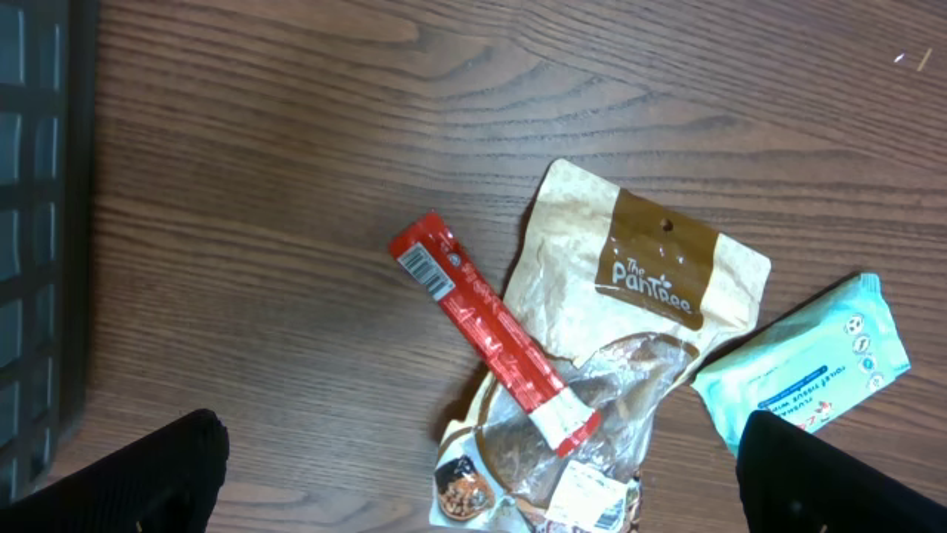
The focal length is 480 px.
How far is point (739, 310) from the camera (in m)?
0.283
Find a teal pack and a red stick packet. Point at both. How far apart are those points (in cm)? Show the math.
Teal pack: pixel (826, 356), depth ~ 29.5 cm
Red stick packet: pixel (425, 249), depth ~ 26.4 cm
Gap across the image ~ 25.3 cm
Depth gap = 29.5 - 26.4 = 3.1 cm
Total distance = sqrt(gap across the image**2 + depth gap**2) = sqrt(25.3**2 + 3.1**2) = 25.5 cm
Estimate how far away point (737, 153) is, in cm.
27.9
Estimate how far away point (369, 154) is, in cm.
25.5
